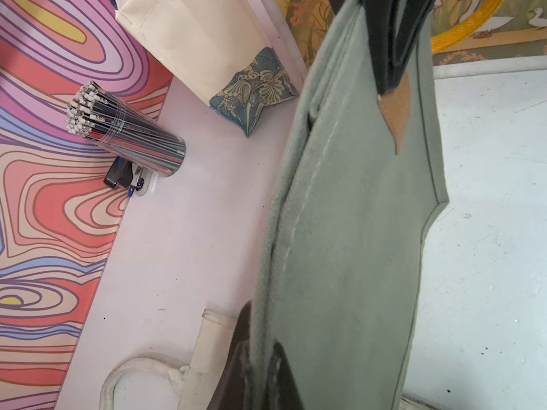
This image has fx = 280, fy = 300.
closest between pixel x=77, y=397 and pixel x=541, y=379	pixel x=541, y=379
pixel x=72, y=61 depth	20in
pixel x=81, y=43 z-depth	20in
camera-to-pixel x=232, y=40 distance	14in
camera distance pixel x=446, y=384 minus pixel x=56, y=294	-11in
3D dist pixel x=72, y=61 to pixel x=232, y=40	15in
